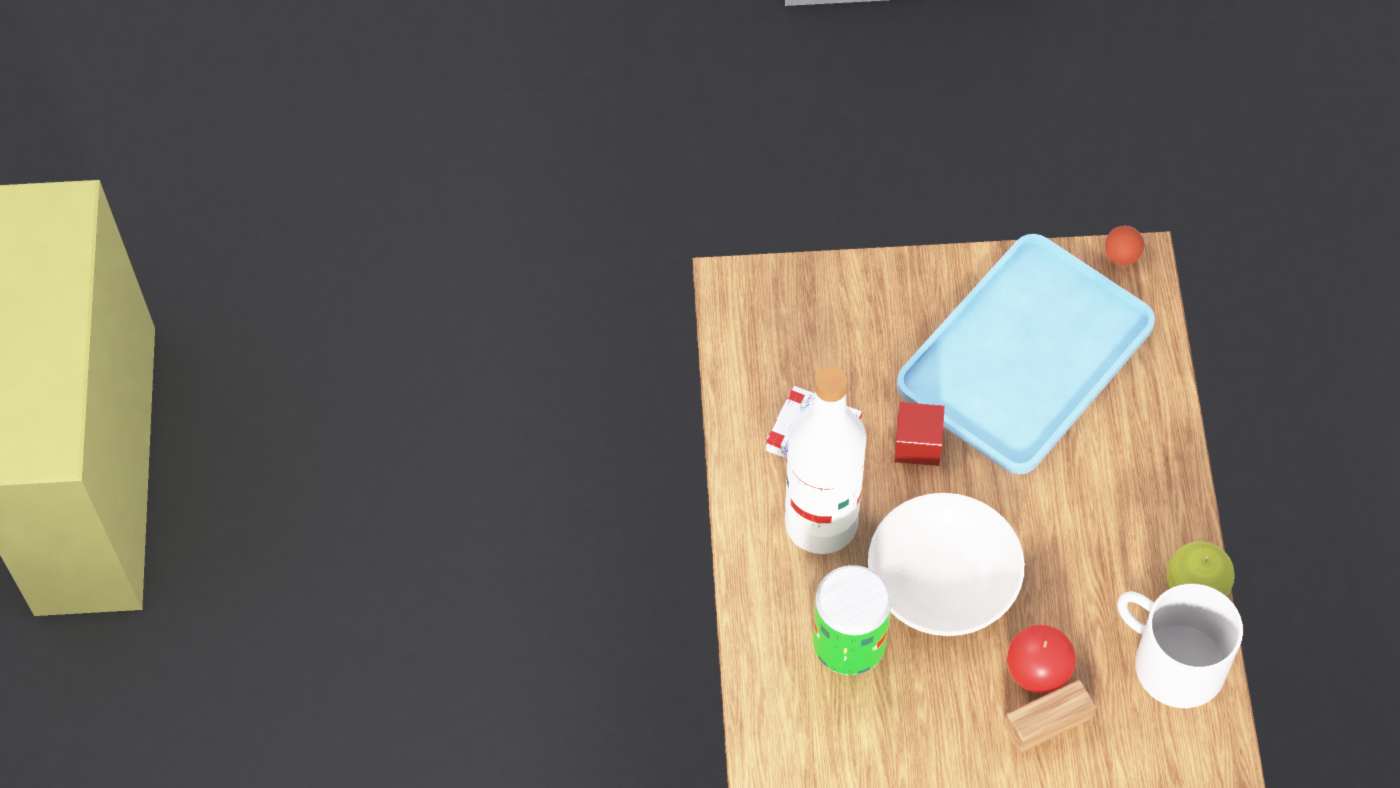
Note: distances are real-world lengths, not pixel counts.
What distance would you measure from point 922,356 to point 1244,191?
4.523 ft

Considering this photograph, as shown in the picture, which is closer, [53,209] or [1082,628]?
[1082,628]

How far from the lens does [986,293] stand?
2.892 m

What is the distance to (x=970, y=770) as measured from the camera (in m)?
2.632

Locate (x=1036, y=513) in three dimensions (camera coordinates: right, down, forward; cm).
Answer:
(35.0, 12.4, 276.7)

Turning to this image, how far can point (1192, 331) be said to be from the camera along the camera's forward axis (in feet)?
12.958

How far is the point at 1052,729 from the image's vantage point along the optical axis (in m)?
2.623

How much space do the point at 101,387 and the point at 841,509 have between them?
129.6 cm

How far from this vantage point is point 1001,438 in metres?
2.807

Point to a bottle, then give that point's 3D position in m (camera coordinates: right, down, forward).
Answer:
(825, 468), at (0.122, 0.072, 2.582)

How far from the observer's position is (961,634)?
2664mm

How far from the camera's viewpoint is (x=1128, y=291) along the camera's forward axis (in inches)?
113.99

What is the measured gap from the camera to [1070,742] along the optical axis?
2645 millimetres

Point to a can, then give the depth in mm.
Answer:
[851,620], 2591 mm

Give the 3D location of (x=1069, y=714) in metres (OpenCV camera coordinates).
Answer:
(0.364, 0.316, 2.621)

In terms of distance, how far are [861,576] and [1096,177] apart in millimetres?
1619

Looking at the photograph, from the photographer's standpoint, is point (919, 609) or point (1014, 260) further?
point (1014, 260)

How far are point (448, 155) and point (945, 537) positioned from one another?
5.229 feet

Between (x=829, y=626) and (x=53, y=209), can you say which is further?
(x=53, y=209)
